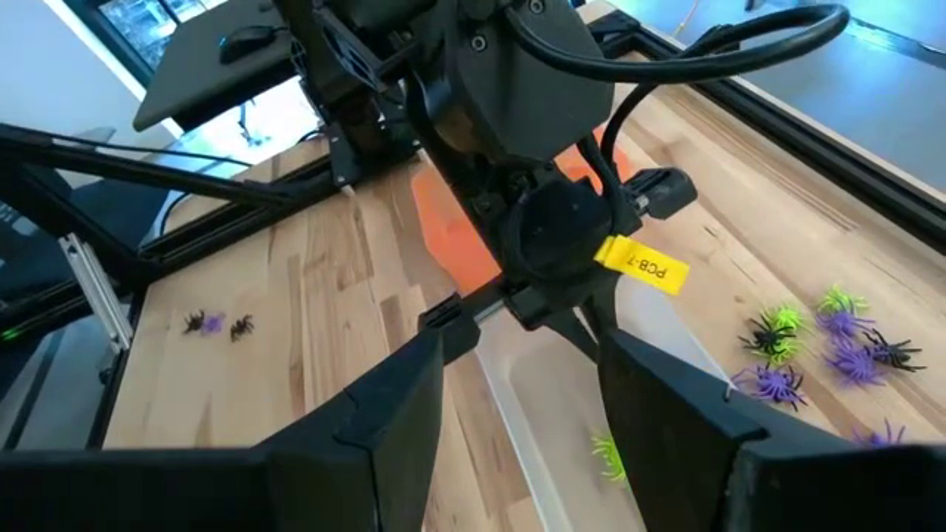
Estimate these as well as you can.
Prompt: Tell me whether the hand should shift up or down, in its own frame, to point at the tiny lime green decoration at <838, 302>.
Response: down

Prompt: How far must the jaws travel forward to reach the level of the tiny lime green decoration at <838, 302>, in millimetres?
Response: 208

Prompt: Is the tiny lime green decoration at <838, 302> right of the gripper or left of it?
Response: right

